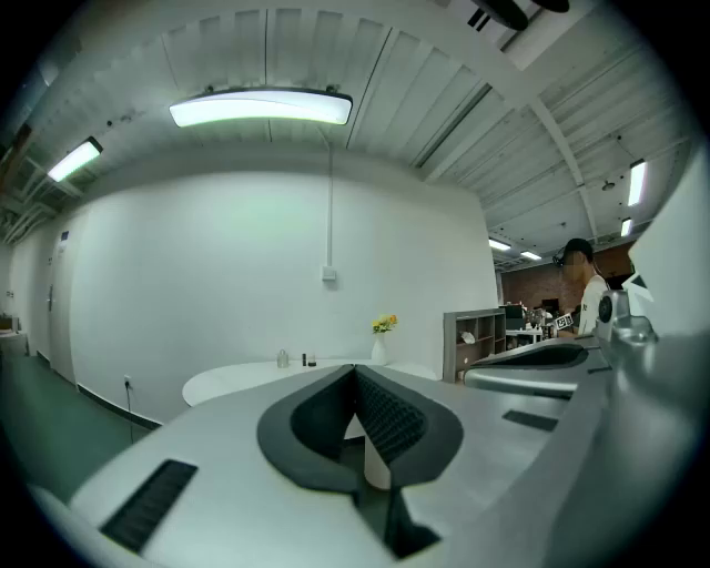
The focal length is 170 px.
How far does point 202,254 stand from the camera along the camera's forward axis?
3.051 ft

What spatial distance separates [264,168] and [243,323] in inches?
48.69

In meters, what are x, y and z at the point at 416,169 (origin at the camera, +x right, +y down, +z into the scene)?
(0.676, -1.277, 1.588)

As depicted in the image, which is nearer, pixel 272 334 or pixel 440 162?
pixel 272 334

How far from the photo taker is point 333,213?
1239 millimetres

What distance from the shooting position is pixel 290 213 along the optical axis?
3.755 ft

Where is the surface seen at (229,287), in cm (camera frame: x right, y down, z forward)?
(-84.7, 2.7, 96.6)

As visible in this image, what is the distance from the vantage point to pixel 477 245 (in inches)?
67.07

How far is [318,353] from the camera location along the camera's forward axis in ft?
3.53

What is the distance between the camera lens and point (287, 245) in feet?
3.65

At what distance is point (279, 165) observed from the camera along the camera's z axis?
116.5cm

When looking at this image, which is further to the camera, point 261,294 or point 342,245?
point 342,245

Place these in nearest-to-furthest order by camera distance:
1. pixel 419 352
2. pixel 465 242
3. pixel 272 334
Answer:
pixel 272 334 < pixel 419 352 < pixel 465 242

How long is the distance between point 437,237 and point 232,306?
181.0 cm

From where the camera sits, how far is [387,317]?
92.8 centimetres

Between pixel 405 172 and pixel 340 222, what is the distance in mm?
985

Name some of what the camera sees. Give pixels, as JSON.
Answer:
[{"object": "small clear container", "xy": [281, 358]}]

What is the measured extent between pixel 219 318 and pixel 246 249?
1.678 ft
